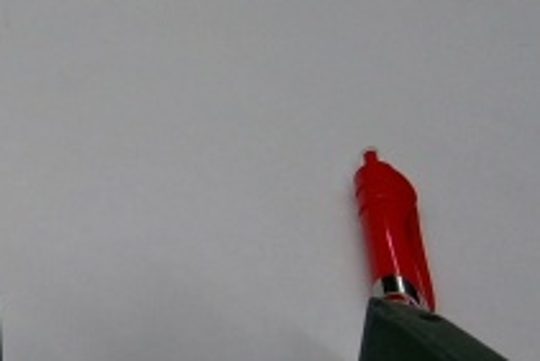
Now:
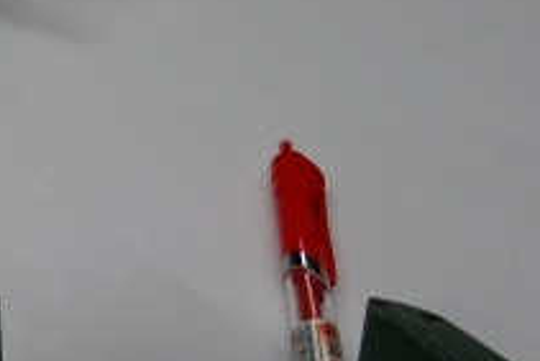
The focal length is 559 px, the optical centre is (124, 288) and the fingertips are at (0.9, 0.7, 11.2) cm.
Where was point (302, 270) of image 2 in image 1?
[399, 297]
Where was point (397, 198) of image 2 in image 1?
[497, 217]
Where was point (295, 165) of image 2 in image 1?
[383, 177]
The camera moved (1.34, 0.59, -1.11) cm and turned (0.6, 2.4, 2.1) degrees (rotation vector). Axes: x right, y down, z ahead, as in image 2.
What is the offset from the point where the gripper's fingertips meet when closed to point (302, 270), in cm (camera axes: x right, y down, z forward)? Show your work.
Match in image 1: (399, 297)
Lens distortion: small
With the camera's turn undone = (399, 297) rotated by (-0.6, -2.4, -2.1) degrees = (371, 293)
Shift in x = 371 - 302 = 69 px
Pixels from centre = 371 - 124 = 247 px
Depth = (focal length · move right - pixels from centre · move ahead) / shift = (559 · 1.34 - 247 · (-1.11)) / 69 = (749.06 - (-274.17)) / 69 = 1023.23 / 69 = 14.8 cm
Right of the camera = (x - centre x) · depth / focal length = (302 - 124) · 14.8 / 559 = 4.7 cm
Down from the camera = (y - centre y) · depth / focal length = (270 - 288) · 14.8 / 559 = -0.5 cm
Offset = (right, down, depth) - fingertips = (4.7, -0.5, 14.8) - (0.9, 0.7, 11.2) = (3.8, -1.2, 3.6) cm
Between the fingers? no
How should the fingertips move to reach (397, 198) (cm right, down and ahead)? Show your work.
Match in image 1: (497, 217)
Lens distortion: small
With the camera's turn undone = (497, 217) rotated by (-0.6, -2.4, -2.1) degrees = (461, 212)
Shift in x = 461 - 397 = 64 px
Pixels from centre = 461 - 124 = 337 px
Depth = (focal length · move right - pixels from centre · move ahead) / shift = (559 · 1.34 - 337 · (-1.11)) / 64 = (749.06 - (-374.07)) / 64 = 1123.13 / 64 = 17.5 cm
Right of the camera = (x - centre x) · depth / focal length = (397 - 124) · 17.5 / 559 = 8.5 cm
Down from the camera = (y - centre y) · depth / focal length = (198 - 288) · 17.5 / 559 = -2.8 cm
Offset = (right, down, depth) - fingertips = (8.5, -2.8, 17.5) - (0.9, 0.7, 11.2) = (7.6, -3.5, 6.3) cm
Between the fingers? no
